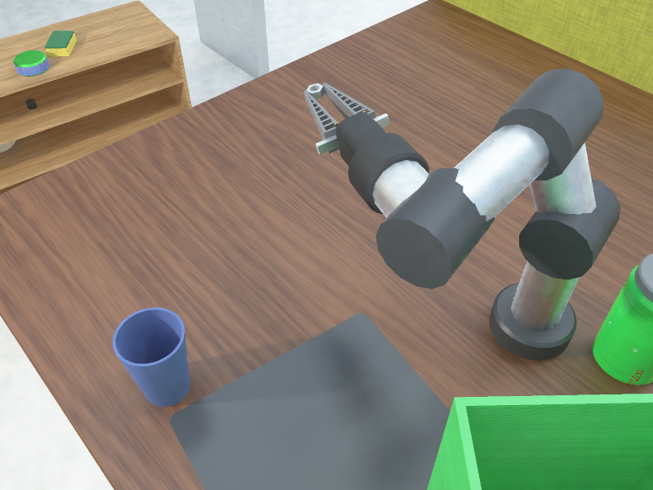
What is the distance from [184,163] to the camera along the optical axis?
100.9 centimetres

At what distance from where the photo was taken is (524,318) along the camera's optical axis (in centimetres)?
73.5

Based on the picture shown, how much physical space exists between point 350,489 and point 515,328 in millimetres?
272

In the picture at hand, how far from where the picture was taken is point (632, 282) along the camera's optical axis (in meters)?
0.662

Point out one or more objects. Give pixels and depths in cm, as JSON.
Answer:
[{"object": "nut", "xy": [316, 91], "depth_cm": 75.2}]

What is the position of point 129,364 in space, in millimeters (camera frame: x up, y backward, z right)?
(-122, -629, -200)

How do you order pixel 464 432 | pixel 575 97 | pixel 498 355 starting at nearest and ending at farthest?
pixel 464 432 → pixel 575 97 → pixel 498 355

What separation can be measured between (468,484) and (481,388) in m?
0.308

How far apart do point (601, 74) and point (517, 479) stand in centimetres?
89.7

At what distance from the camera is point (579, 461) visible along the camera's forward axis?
54.4 centimetres

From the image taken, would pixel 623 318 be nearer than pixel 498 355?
Yes

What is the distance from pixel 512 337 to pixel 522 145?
27.4 centimetres

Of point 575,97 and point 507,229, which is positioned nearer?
point 575,97

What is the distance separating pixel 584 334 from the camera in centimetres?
77.9

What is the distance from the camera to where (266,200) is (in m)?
0.949

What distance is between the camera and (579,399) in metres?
0.472

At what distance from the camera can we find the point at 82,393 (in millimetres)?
723

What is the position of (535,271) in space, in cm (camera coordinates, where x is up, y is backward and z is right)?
(-2.9, -68.4, 23.1)
